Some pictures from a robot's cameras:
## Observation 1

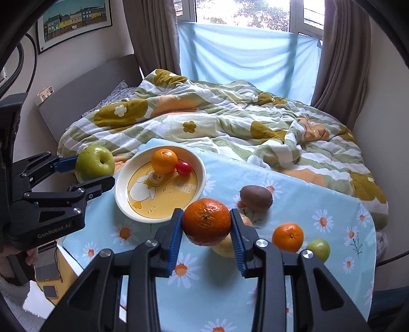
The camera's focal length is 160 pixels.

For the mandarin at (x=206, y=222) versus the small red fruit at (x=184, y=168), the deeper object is the small red fruit.
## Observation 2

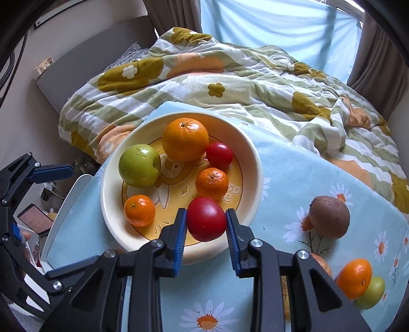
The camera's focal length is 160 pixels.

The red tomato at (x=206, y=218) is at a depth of 10.5 centimetres.
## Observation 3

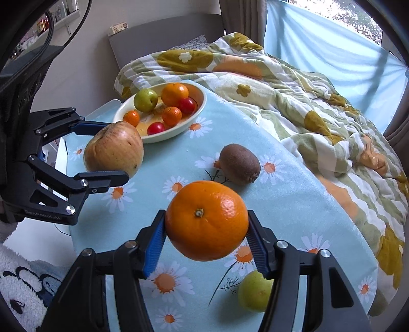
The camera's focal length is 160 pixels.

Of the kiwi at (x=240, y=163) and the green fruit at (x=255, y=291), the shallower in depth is the green fruit.
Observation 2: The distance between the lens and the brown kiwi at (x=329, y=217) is 13.1 centimetres.
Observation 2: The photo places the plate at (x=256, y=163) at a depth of 16.7 centimetres.
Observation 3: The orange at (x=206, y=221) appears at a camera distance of 9.3 centimetres.
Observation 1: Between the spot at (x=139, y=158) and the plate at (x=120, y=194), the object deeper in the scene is the spot at (x=139, y=158).
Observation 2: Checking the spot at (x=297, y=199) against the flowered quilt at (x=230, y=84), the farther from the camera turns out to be the flowered quilt at (x=230, y=84).
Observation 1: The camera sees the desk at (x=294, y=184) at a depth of 32.7 centimetres.
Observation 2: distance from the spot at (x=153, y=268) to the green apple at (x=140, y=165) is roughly 12.5 centimetres
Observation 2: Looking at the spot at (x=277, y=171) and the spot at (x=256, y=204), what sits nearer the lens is the spot at (x=256, y=204).
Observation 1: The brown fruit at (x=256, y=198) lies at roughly 27.6 centimetres from the camera.
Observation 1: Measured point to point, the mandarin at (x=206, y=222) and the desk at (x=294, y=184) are 30.6 centimetres apart.
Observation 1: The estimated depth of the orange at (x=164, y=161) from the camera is 32.2 centimetres.
